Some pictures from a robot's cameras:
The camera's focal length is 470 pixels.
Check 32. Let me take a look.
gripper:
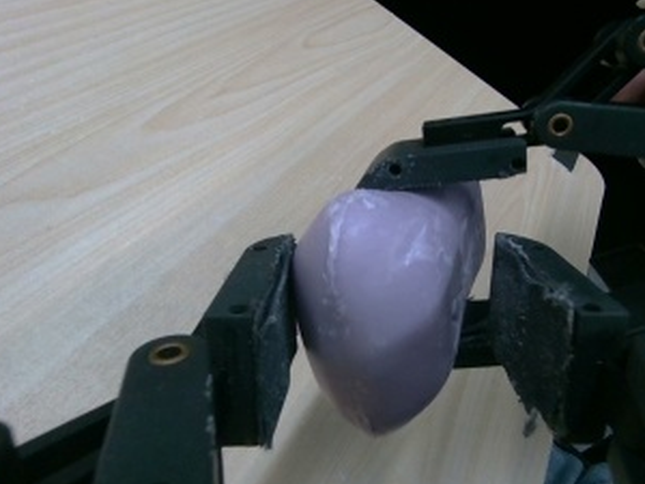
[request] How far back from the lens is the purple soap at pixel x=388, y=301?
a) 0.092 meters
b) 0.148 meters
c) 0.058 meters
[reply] a
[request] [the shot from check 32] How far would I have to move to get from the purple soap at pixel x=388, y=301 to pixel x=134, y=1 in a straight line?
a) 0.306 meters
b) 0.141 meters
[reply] a
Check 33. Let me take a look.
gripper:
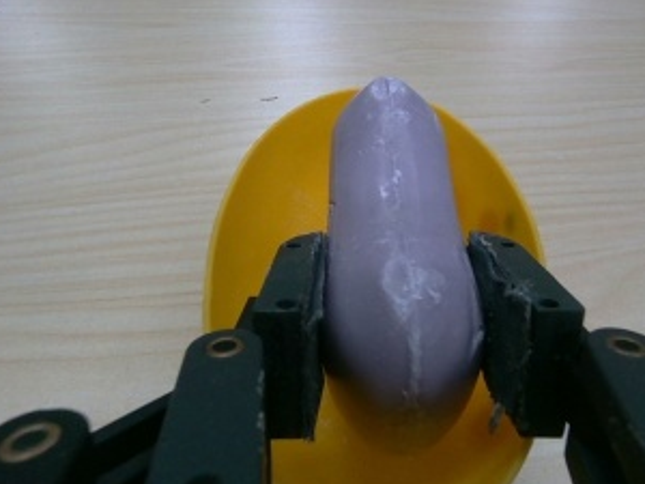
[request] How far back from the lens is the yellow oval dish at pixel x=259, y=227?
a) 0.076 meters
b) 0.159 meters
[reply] b
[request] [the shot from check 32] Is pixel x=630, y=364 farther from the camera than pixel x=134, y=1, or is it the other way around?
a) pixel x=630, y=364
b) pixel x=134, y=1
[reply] b
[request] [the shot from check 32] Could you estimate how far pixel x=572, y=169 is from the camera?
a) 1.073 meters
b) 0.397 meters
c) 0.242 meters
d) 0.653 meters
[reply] b
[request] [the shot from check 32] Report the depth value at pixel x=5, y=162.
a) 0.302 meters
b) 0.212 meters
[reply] b
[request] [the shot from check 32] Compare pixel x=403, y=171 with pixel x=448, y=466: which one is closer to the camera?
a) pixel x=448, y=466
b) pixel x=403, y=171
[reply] b
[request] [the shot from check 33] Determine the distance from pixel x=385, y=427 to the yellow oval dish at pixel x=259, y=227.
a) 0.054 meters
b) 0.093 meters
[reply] b
